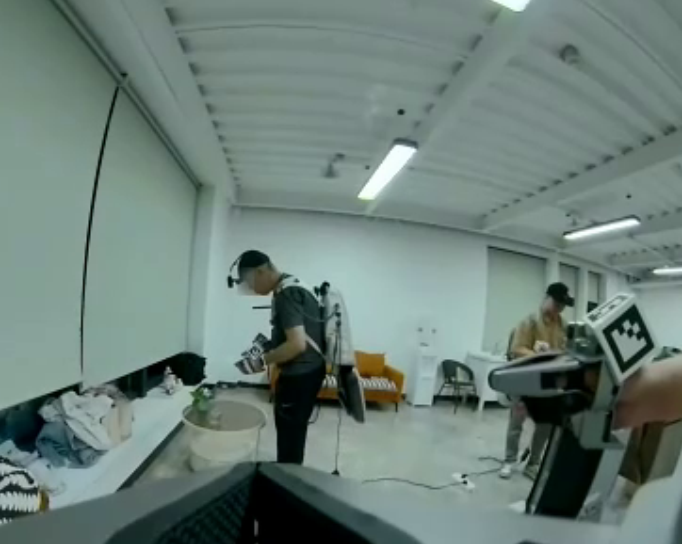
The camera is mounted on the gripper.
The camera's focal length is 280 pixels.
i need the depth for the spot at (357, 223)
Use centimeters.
431.2
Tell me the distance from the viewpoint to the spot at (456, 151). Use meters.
2.851
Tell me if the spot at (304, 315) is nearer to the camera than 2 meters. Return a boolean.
true
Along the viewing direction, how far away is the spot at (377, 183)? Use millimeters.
2997
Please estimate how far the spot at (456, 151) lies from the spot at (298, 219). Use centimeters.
221.8
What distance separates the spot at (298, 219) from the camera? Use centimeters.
414.5
